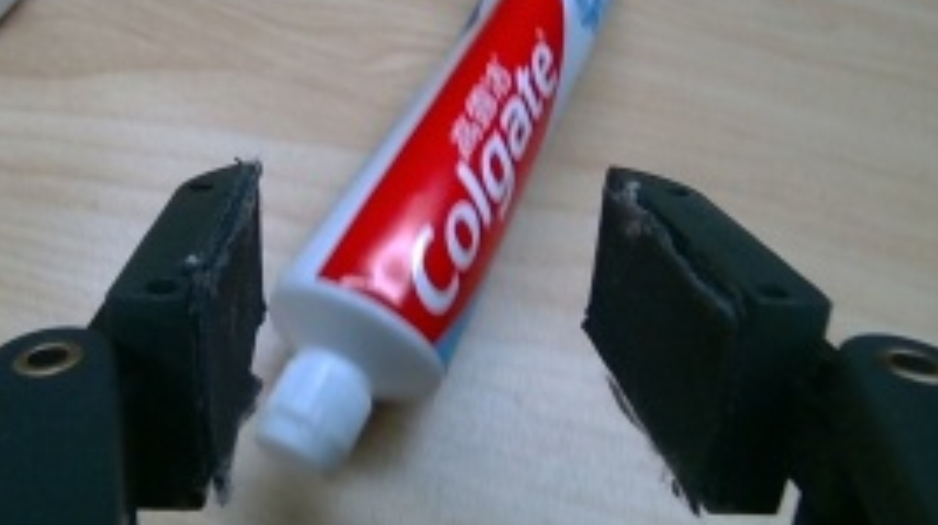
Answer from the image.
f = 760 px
Nudging the white cap @ 313,418 so it sits further from the image's vertical centre line means moving it which way, right or left?
left
Taking the top-left corner as the origin, which would have the minimum y pixel coordinate, the toothpaste tube or the white cap @ 313,418?
the toothpaste tube
